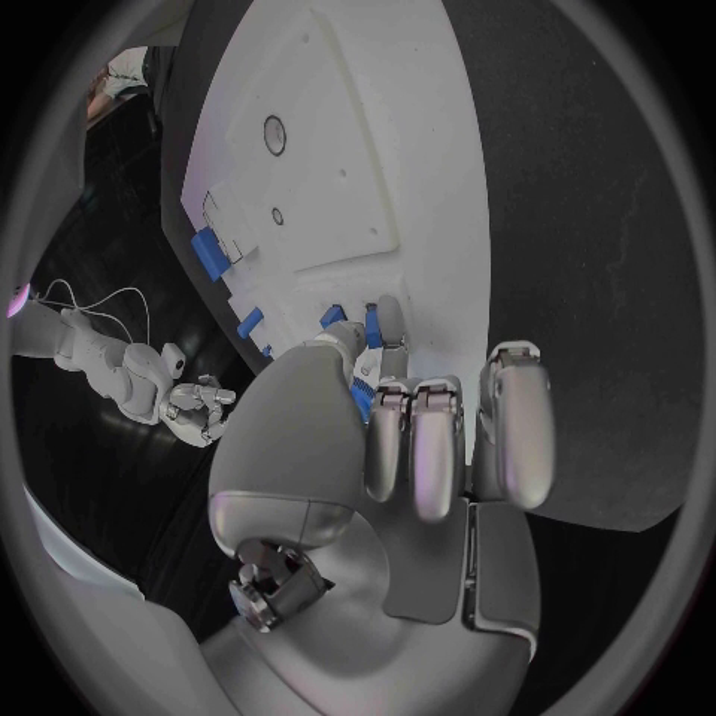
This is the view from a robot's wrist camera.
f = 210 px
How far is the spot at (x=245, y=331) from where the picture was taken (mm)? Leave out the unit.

238

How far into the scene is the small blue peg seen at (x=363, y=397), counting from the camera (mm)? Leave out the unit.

227

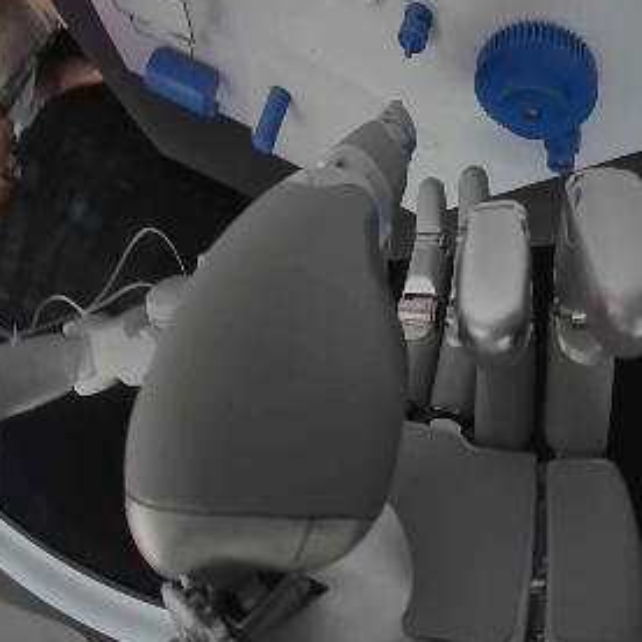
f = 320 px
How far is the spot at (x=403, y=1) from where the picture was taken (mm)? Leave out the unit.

105

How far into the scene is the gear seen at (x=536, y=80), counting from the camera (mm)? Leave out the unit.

92

